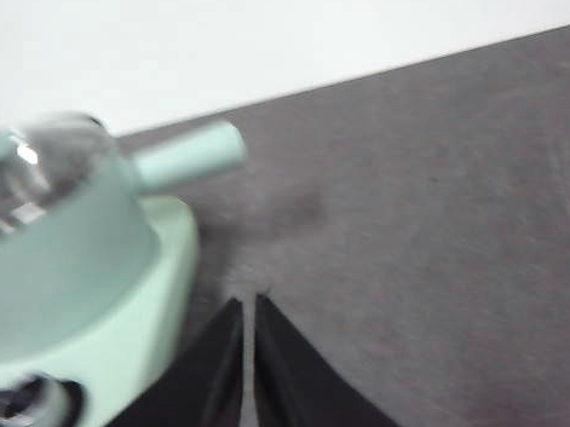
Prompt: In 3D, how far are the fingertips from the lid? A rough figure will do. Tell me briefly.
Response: It measures 271mm.

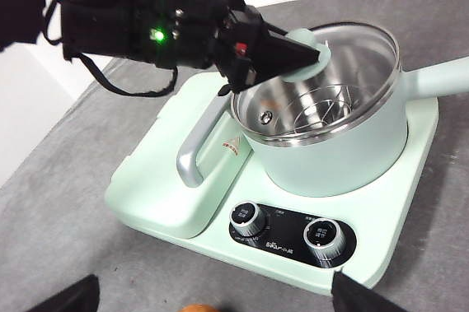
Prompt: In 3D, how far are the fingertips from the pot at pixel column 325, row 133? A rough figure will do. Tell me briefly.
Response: It measures 220mm.

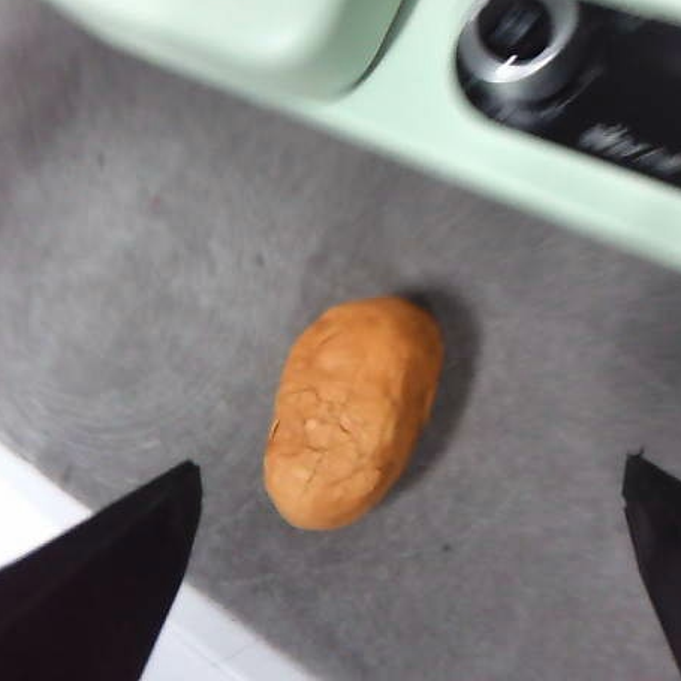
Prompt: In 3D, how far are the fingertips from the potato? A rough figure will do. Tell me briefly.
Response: It measures 114mm.

